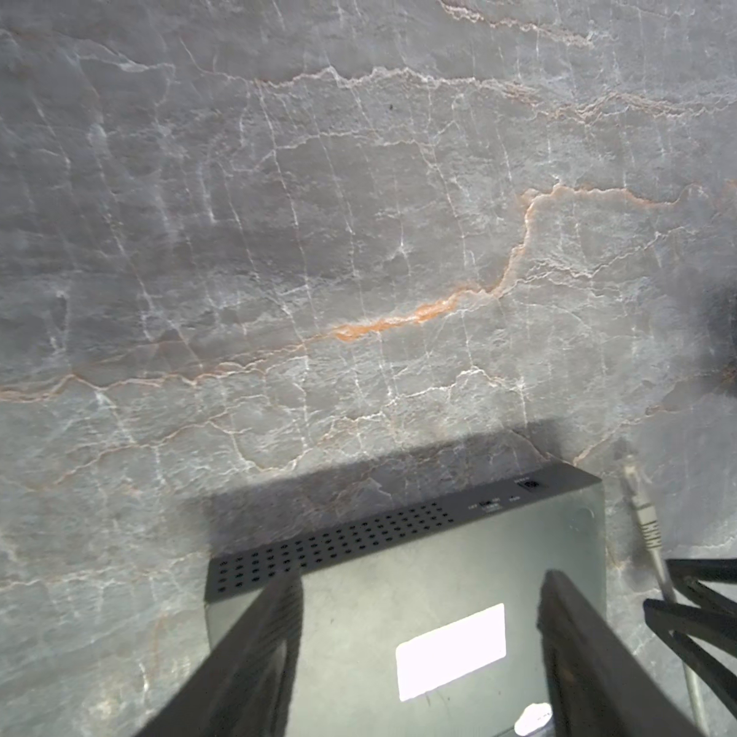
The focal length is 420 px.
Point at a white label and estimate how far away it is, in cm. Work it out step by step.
Location: (457, 648)
Edge pixels: (397, 674), (505, 629)
Size in pixels = sqrt((505 - 397)^2 + (674 - 629)^2) = 117 px
Physical size ≈ 4.6 cm
Depth = focal length * physical size / size in pixels = 420 * 4.6 / 117 = 16.5 cm
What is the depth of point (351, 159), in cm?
15.4
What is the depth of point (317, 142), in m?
0.149
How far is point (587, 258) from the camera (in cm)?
20.0
